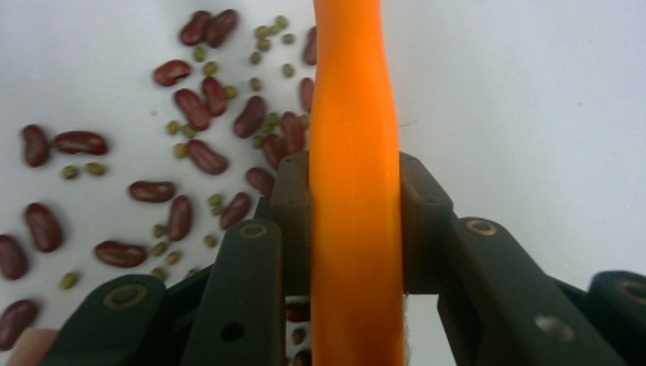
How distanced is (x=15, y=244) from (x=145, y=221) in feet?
0.125

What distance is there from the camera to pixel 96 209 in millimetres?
114

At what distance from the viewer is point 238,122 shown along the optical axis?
0.416 ft

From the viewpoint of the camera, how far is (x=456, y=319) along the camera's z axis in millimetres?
65

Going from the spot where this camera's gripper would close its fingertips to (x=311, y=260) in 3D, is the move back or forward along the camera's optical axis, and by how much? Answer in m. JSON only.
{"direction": "back", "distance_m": 0.044}

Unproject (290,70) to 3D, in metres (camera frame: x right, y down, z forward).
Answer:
(-0.013, -0.045, 0.133)

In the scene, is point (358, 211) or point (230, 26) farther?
point (230, 26)

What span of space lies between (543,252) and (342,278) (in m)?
0.149

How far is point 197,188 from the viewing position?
0.123 metres

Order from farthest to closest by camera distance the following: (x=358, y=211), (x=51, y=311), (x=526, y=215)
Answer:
(x=526, y=215) > (x=51, y=311) > (x=358, y=211)

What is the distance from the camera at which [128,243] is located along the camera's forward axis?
116 mm

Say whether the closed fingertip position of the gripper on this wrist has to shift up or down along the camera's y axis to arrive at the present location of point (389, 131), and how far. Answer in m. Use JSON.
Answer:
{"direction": "up", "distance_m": 0.017}

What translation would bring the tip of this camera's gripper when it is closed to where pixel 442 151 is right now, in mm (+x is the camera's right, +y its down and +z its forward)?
(47, -21, 41)

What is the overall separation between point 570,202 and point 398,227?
0.513 feet

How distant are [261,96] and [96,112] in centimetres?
5.8

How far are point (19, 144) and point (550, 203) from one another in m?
0.228

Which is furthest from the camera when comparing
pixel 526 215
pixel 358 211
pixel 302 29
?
pixel 526 215

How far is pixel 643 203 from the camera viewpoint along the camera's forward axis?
189 millimetres

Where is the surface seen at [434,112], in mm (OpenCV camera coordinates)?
(52, -33, 153)

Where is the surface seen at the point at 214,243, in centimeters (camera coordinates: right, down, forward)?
(-4.1, 2.3, 12.4)

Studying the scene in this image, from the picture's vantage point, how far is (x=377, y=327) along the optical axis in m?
0.066

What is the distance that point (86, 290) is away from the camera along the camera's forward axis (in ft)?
0.368

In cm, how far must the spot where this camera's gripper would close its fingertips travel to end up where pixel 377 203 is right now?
4.6

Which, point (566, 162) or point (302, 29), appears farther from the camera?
point (566, 162)

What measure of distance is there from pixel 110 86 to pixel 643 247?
0.277m

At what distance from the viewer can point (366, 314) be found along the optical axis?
6.6 centimetres

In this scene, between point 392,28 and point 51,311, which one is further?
point 392,28
